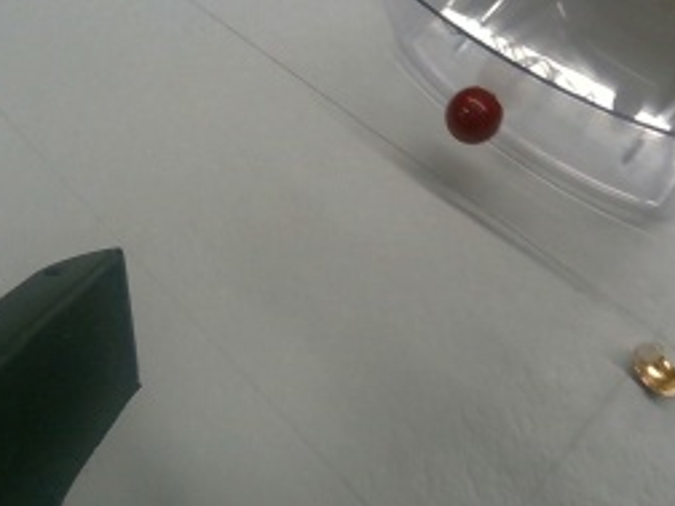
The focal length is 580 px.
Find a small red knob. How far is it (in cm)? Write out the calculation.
Location: (472, 113)
Edges: (454, 97), (492, 134)
Size in pixels = √((492 - 454)² + (134 - 97)²) = 53 px
Real size ≈ 1.6 cm
Distance from the camera = focal length × real size / size in pixels = 580 × 1.6 / 53 = 17.5 cm
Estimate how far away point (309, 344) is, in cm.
17.9
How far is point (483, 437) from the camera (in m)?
0.16
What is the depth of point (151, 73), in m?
0.24
